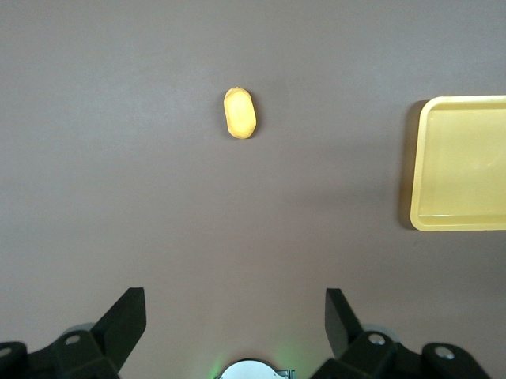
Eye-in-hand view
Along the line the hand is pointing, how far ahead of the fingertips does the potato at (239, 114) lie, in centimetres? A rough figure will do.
40 centimetres
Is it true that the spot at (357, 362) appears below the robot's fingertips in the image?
yes
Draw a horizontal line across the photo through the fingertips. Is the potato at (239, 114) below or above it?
above
